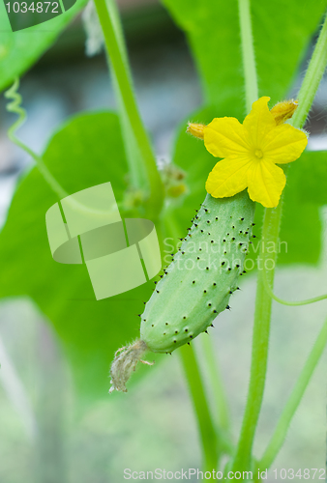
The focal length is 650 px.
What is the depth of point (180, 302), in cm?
22.1
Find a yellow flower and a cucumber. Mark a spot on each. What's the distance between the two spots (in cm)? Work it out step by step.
Yellow flower: pixel (252, 155), depth ≈ 24.0 cm
Cucumber: pixel (193, 282), depth ≈ 22.5 cm
Offset across the image ≈ 5.1 cm
Depth offset = 24.0 - 22.5 = 1.5 cm
Total distance = sqrt(offset across the image^2 + depth offset^2) = sqrt(5.1^2 + 1.5^2) = 5.3 cm
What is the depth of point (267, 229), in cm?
26.3
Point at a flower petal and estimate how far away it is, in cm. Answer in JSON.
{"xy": [259, 122], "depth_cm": 23.3}
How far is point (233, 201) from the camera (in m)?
0.243
